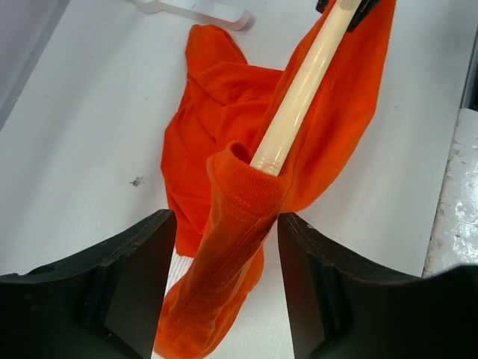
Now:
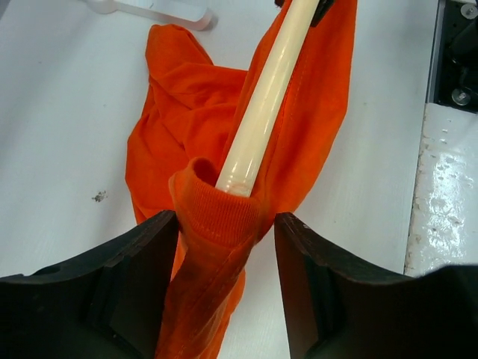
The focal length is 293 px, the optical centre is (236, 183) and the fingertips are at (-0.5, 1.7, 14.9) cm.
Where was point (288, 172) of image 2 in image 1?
[314, 164]
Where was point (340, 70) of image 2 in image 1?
[372, 74]
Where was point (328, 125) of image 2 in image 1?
[356, 124]
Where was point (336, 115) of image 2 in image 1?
[364, 116]
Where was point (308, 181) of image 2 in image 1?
[331, 173]
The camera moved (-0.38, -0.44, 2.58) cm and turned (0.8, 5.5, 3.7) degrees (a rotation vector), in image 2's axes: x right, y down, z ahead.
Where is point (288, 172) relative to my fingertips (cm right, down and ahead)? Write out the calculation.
Same point in image 1: (314, 164)
Lens distortion: small
With the camera's turn undone = (314, 164) rotated by (-0.8, -5.5, -3.7) degrees = (283, 164)
Shift in y = 164 − 172 = -8 px, too small to triangulate
Depth by eye ≈ 17.9 cm
Right of the camera = (x − centre x) × depth / focal length = (288 − 236) × 17.9 / 293 = 3.2 cm
Down from the camera = (y − centre y) × depth / focal length = (172 − 183) × 17.9 / 293 = -0.7 cm
Offset = (right, down, depth) − fingertips = (3.2, -0.7, 17.9) − (-0.5, 1.7, 14.9) = (3.7, -2.4, 3.0) cm
Between the fingers? no
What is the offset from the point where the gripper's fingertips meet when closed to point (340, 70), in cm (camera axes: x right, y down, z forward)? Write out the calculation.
Same point in image 1: (372, 74)
Lens distortion: small
With the camera's turn undone = (372, 74) rotated by (-0.8, -5.5, -3.7) degrees = (332, 75)
Shift in x = 332 − 340 = -8 px, too small to triangulate
Depth by eye ≈ 20.9 cm
Right of the camera ≈ 7.6 cm
Down from the camera ≈ -8.1 cm
Offset = (right, down, depth) − fingertips = (7.6, -8.1, 20.9) − (-0.5, 1.7, 14.9) = (8.1, -9.8, 6.0) cm
Between the fingers? no
